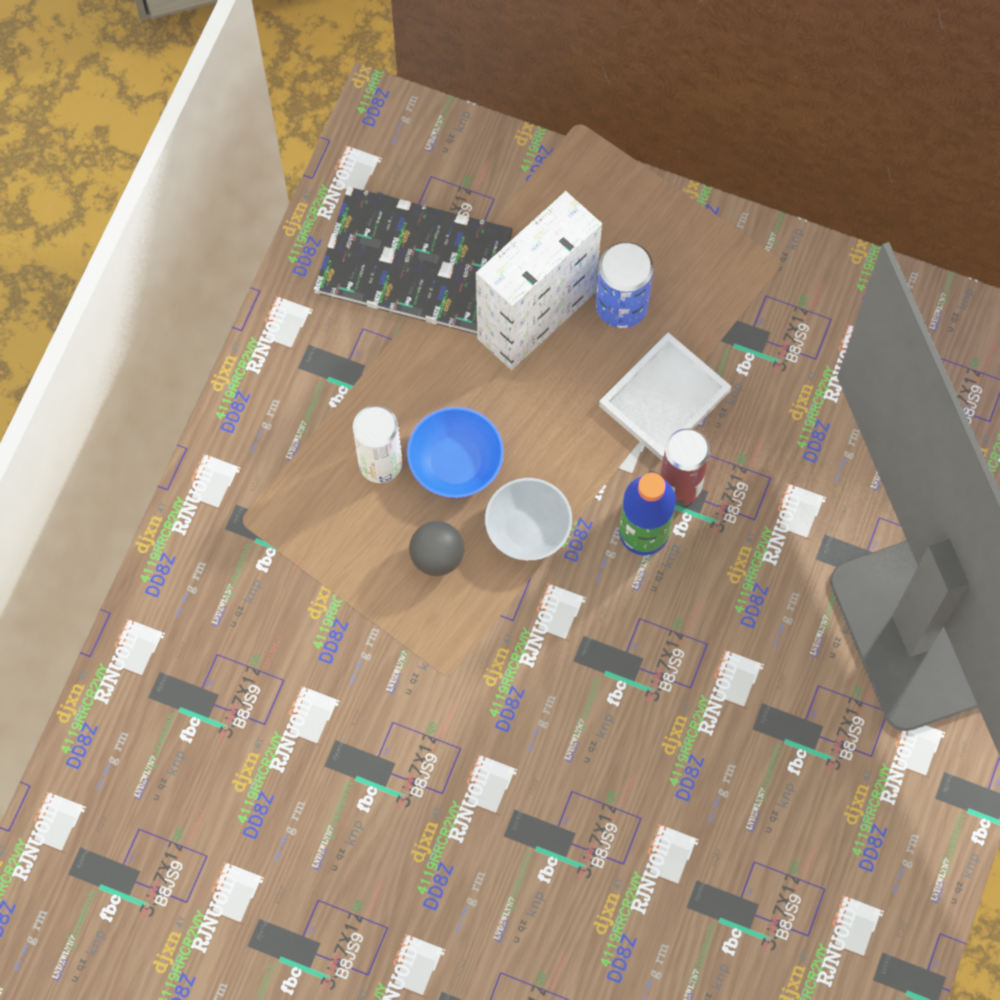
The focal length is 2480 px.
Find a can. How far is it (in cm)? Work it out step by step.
Position in the image: (685, 464)
Edge pixels: (662, 462), (705, 471)
Span in pixels = √((705 - 662)² + (471 - 462)²) = 44 px
True span ≈ 5.2 cm
Depth = focal length × true span / span in pixels = 2480 × 5.2 / 44 = 293.1 cm
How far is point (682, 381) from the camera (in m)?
3.085
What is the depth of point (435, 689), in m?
2.959
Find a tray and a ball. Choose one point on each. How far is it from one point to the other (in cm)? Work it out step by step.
Tray: pixel (664, 394), depth ≈ 307.9 cm
Ball: pixel (436, 548), depth ≈ 294.8 cm
Offset in the image plane ≈ 33.8 cm
Depth offset = 307.9 - 294.8 = 13.1 cm
Distance = √(offset in the image plane² + depth offset²) = √(33.8² + 13.1²) = 36.2 cm
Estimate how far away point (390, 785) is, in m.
2.921
